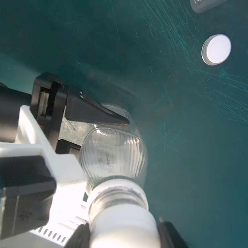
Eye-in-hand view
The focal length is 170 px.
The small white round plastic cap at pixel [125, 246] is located 0.4 in from the end effector's fingertips.
